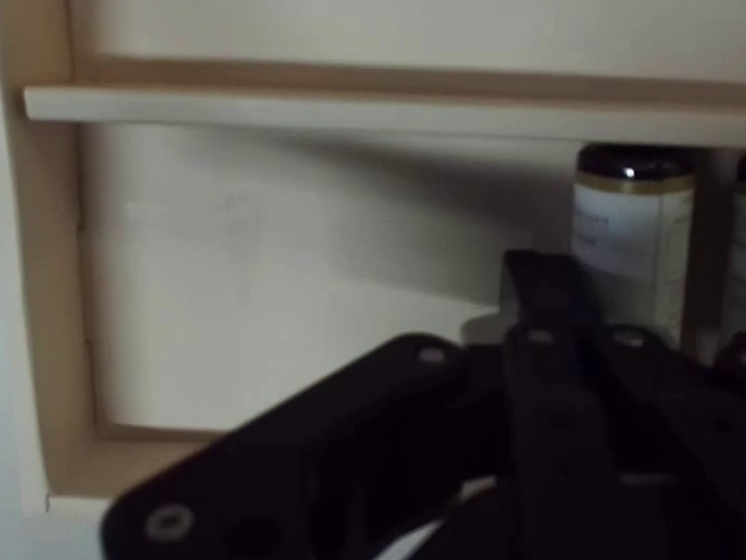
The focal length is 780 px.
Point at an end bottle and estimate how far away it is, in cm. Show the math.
Position in the image: (634, 229)
Edge pixels: (570, 239), (689, 248)
Apparent size = √((689 − 570)² + (248 − 239)²) = 119 px
True size ≈ 2.4 cm
Depth = focal length × true size / apparent size = 780 × 2.4 / 119 = 15.7 cm
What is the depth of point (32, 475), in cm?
17.6
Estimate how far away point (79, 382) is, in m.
0.188
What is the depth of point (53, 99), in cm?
15.8
